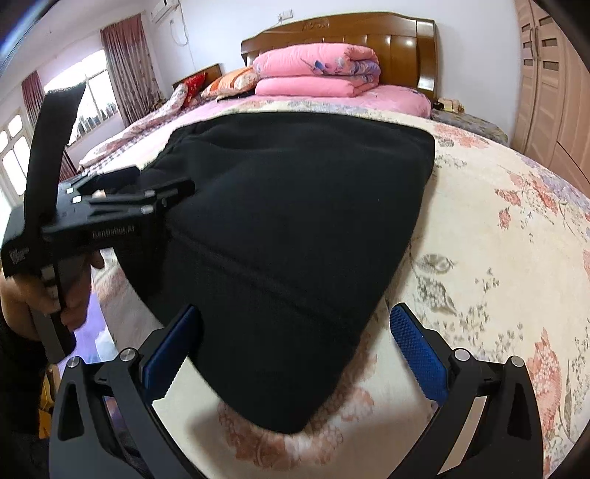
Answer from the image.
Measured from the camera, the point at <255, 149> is 20.3cm away.
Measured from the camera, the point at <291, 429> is 8.3cm away.
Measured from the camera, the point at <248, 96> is 129.7cm away.
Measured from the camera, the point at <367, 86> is 103.3cm away.
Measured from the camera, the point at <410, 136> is 19.3cm away.
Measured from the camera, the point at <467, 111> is 105.0cm away.
